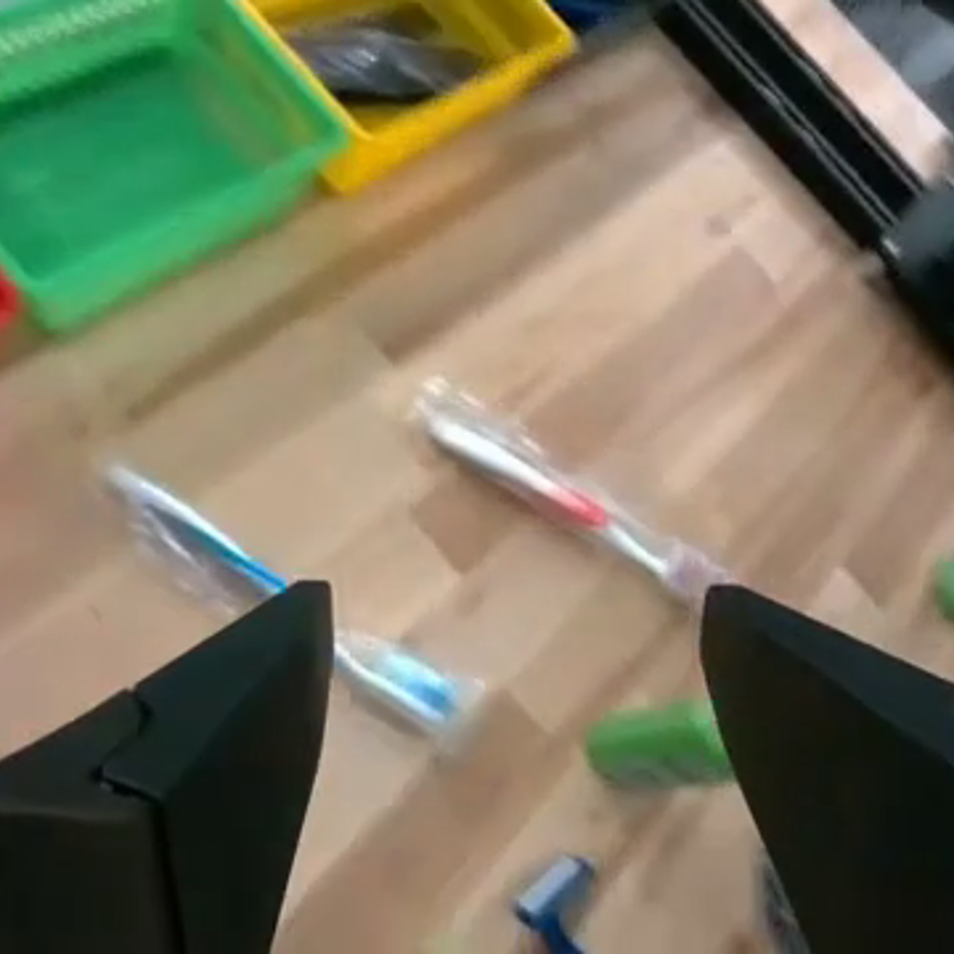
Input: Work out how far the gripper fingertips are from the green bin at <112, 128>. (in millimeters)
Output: Around 362 millimeters, I'd say.
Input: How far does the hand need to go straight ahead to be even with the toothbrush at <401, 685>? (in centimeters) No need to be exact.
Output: 19 centimeters more.
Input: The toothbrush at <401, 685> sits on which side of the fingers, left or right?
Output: Going by the photo, left.
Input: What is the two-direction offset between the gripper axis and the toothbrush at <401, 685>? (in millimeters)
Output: It's 26 millimeters left and 132 millimeters down.
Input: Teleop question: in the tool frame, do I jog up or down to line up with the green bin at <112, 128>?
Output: Move up.
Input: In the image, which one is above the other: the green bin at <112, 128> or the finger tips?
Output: The green bin at <112, 128> appears above the finger tips in the image.
